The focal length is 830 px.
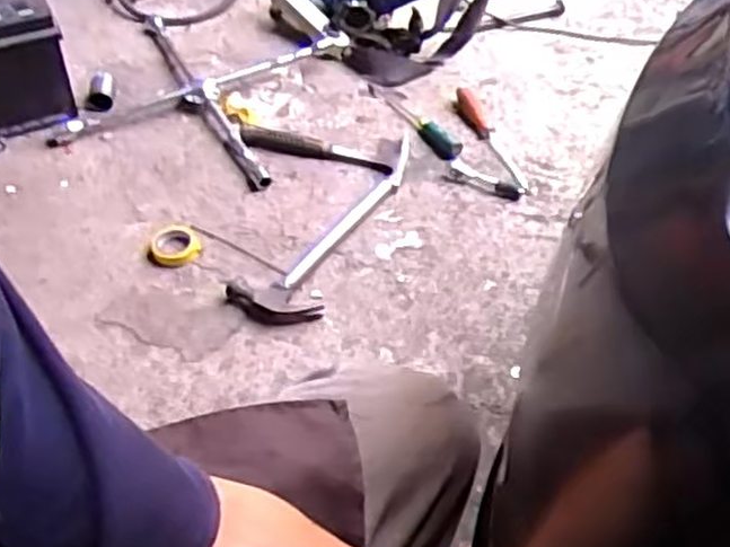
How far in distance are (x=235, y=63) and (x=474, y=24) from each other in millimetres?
487

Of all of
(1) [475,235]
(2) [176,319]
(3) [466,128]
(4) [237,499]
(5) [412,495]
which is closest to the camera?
(4) [237,499]

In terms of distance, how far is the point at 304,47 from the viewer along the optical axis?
62.50 inches

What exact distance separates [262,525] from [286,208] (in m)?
0.88

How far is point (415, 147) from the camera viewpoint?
144.4cm

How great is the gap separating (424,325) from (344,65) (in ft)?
2.11

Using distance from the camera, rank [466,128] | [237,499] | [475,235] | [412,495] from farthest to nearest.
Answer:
1. [466,128]
2. [475,235]
3. [412,495]
4. [237,499]

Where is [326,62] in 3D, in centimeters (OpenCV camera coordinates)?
(-7.3, -40.2, 157.4)

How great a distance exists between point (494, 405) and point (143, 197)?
2.041ft

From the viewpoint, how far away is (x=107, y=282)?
1176 mm

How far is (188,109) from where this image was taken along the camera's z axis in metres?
1.43

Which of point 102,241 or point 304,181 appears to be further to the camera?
point 304,181

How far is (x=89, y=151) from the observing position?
1.36m

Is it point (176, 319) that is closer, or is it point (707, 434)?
point (707, 434)

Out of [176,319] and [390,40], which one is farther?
[390,40]

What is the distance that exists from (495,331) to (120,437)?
858mm

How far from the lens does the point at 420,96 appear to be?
156.4 cm

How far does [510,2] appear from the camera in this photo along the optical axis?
1.87 metres

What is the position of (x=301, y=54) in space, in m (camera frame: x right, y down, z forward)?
(-0.120, -0.417, 1.575)

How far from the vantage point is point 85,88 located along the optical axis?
58.30 inches

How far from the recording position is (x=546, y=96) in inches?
64.10

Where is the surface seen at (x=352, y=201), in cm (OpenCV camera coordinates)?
(-2.0, -11.7, 134.0)

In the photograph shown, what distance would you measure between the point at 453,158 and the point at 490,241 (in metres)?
0.21
